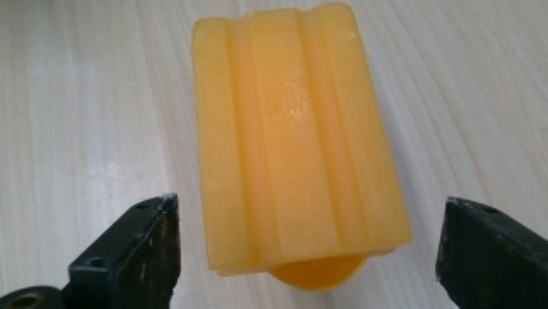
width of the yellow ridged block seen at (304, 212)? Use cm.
Something like 7.0 cm.

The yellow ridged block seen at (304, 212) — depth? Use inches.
Maybe 5.1 in.

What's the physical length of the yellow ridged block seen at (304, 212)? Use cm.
About 11.8 cm.

